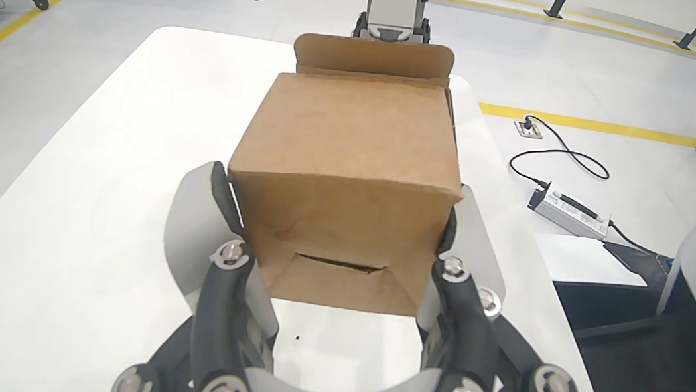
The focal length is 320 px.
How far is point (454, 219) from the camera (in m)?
0.100
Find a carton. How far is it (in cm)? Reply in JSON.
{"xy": [347, 145], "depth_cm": 10.5}
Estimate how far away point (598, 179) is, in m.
1.406
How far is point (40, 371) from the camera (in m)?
0.221
